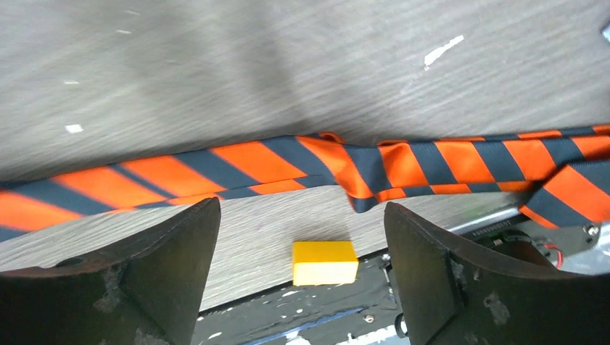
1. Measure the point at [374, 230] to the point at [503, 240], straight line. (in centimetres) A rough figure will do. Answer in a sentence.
That's roughly 11 cm.
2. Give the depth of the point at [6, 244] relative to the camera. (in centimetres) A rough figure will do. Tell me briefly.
About 23 cm.
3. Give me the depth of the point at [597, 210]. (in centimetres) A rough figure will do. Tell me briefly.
About 26 cm from the camera.
